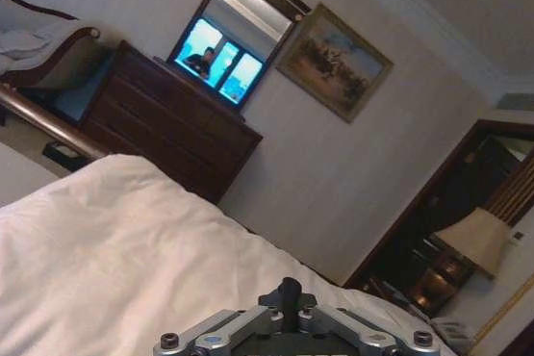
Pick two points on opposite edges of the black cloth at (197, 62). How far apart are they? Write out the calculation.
True span ≈ 18.5 cm
Opposite edges: (190, 56), (208, 73)
Span in the image = √((208 - 190)² + (73 - 56)²) = 25 px
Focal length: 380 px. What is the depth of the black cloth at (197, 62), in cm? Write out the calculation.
Distance from the camera = focal length × true span / span in the image = 380 × 18.5 / 25 = 281.2 cm
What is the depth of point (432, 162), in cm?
343.1
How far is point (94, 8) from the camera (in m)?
2.769
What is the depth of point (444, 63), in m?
3.171
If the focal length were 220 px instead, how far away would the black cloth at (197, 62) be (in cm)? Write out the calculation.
Distance from the camera = focal length × true span / span in the image = 220 × 18.5 / 25 = 162.8 cm
